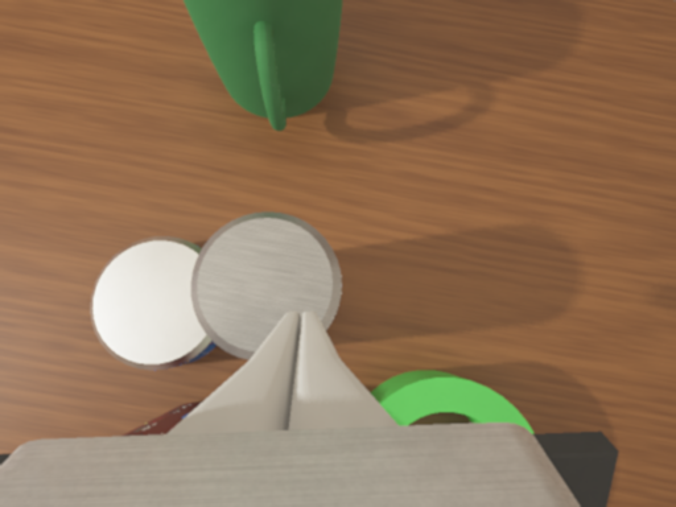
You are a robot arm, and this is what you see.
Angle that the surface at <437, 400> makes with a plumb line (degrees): 90
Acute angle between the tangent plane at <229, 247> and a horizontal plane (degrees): 0
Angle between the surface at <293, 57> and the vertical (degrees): 1
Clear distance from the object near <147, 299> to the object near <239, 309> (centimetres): 0.4
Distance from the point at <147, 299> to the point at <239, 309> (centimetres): 11.5
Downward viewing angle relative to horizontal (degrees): 79
